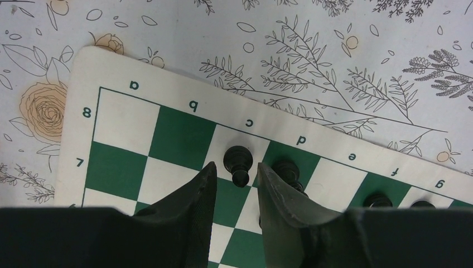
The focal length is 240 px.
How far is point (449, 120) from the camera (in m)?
0.16
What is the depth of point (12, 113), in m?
0.15
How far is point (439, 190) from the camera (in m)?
0.18
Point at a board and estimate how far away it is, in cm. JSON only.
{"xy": [153, 123], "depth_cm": 15.4}
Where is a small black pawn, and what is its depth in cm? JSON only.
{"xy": [237, 157], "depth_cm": 15.4}
